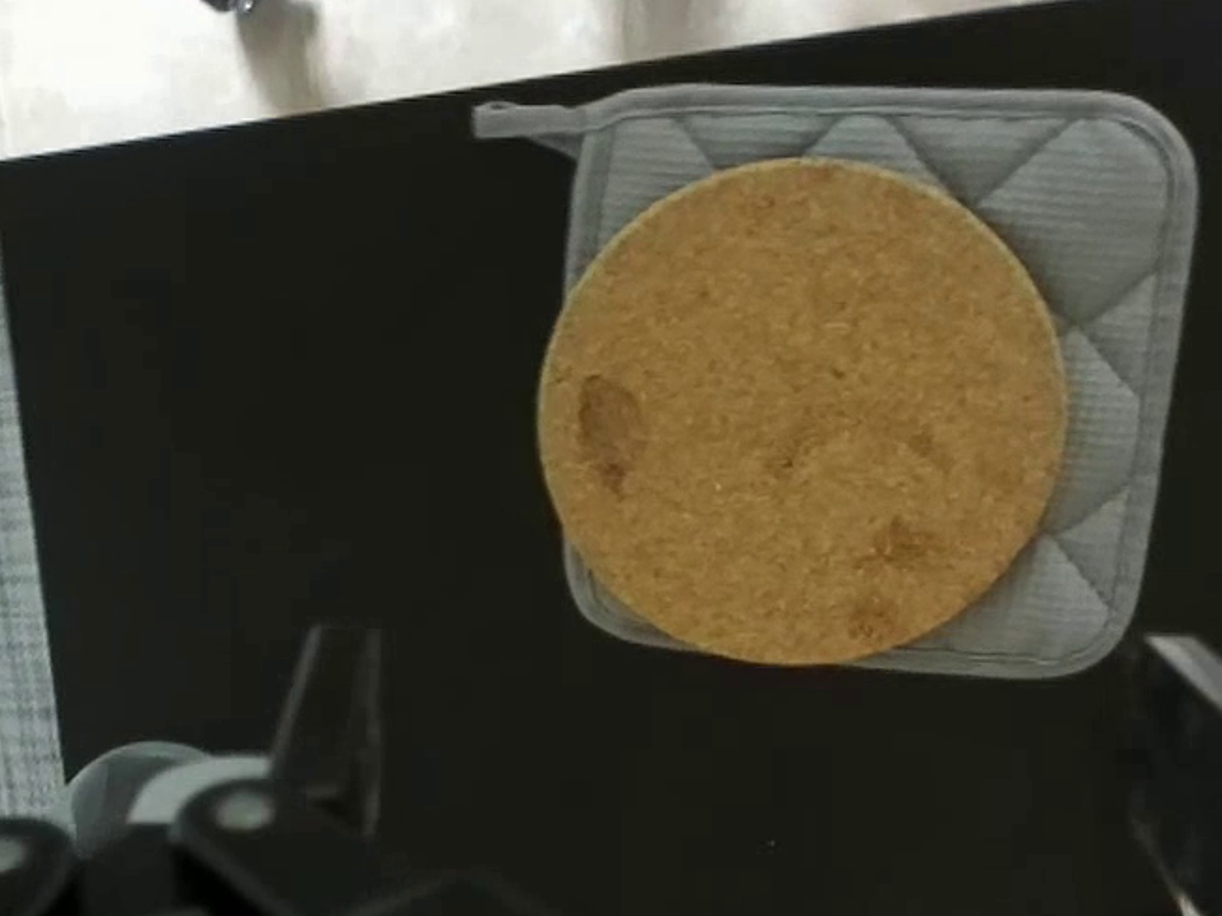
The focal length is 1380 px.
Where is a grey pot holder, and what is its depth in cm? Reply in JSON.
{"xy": [1067, 164], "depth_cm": 44.8}
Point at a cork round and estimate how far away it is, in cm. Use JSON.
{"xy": [800, 389], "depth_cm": 47.9}
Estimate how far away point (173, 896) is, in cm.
11.2
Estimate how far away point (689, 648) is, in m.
0.529
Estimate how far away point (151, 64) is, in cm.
128.3
